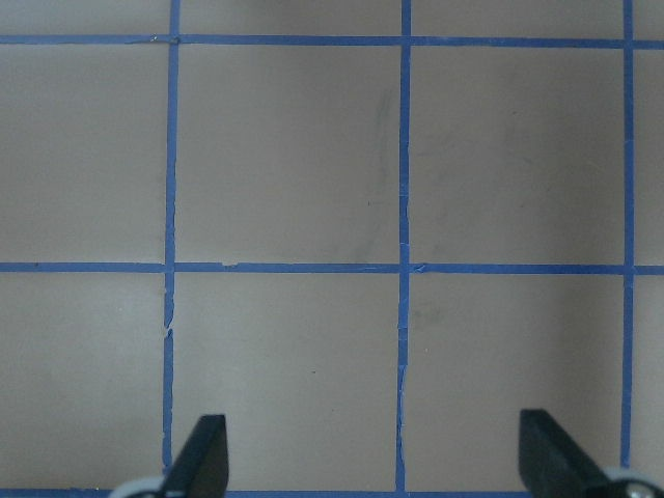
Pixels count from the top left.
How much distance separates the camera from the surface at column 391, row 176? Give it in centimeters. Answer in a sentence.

Seen from the camera, the surface at column 391, row 176 lies at a depth of 50.2 centimeters.

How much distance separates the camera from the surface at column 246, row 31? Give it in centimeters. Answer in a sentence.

Seen from the camera, the surface at column 246, row 31 lies at a depth of 50.3 centimeters.

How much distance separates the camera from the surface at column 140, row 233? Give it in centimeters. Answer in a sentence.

Seen from the camera, the surface at column 140, row 233 lies at a depth of 49.8 centimeters.

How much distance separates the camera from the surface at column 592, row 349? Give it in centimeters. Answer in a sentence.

Seen from the camera, the surface at column 592, row 349 lies at a depth of 50.3 centimeters.

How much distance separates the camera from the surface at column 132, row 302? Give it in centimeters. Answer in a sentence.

Seen from the camera, the surface at column 132, row 302 lies at a depth of 49.7 centimeters.

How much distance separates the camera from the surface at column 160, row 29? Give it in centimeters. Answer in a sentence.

Seen from the camera, the surface at column 160, row 29 lies at a depth of 50.1 centimeters.

